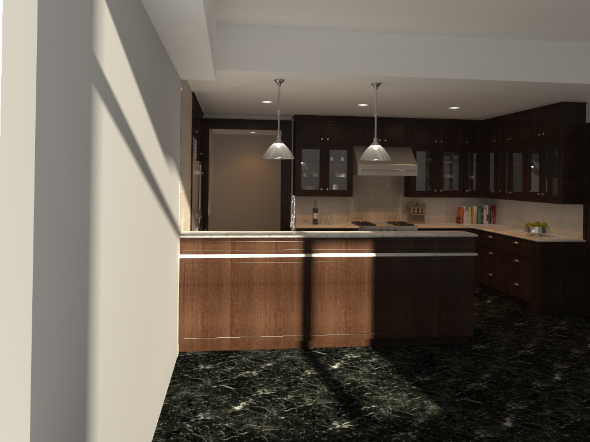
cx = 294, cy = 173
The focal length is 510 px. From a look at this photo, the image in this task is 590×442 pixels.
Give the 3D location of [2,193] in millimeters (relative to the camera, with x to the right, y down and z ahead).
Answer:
(-462, 32, 803)

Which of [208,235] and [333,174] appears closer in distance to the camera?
[208,235]

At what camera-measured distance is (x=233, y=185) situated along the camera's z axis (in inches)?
452

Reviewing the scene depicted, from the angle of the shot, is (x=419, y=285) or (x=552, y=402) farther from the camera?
(x=419, y=285)

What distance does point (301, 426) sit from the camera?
3304 millimetres

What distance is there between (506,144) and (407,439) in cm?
537

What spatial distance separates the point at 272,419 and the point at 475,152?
599 centimetres

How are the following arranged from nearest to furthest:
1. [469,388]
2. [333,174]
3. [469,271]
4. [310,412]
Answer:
[310,412] < [469,388] < [469,271] < [333,174]

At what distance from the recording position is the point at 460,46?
489cm

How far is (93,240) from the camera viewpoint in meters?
1.72

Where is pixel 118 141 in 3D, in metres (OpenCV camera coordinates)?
(-0.72, -0.13, 2.08)

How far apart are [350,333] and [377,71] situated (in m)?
2.50

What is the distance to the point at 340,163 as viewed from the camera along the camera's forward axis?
789 centimetres

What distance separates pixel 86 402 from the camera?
166cm

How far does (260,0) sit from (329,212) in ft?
15.4

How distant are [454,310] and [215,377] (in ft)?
7.81

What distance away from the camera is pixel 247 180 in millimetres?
11519

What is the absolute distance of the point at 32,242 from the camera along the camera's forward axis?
94 cm

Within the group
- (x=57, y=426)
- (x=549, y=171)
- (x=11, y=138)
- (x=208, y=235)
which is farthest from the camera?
(x=549, y=171)

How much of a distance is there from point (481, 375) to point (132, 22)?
3.79m

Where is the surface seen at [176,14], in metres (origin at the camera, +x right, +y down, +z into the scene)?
(-0.64, -0.85, 2.74)

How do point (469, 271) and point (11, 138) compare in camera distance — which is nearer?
point (11, 138)

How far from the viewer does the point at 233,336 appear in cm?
468
